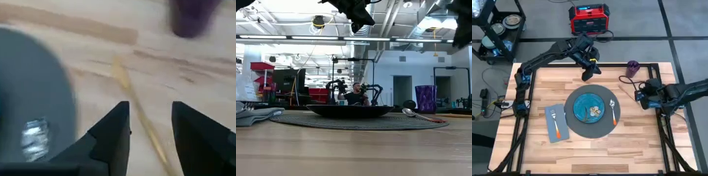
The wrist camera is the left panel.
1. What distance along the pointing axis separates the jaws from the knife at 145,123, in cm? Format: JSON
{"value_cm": 17.4}
